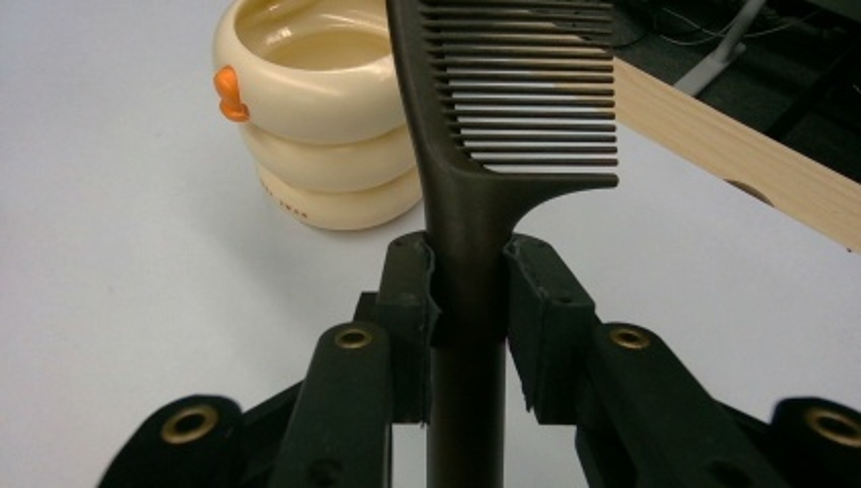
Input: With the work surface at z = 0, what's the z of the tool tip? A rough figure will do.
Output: 11 centimeters
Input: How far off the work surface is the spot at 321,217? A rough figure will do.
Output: 2 centimeters
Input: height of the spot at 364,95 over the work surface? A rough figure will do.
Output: 9 centimeters
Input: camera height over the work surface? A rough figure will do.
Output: 20 centimeters
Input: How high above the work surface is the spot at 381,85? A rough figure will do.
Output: 9 centimeters
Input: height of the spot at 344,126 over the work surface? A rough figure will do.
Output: 8 centimeters
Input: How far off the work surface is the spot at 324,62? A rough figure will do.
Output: 5 centimeters
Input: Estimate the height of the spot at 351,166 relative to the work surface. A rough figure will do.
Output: 6 centimeters
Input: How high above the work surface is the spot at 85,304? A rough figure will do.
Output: 0 centimeters
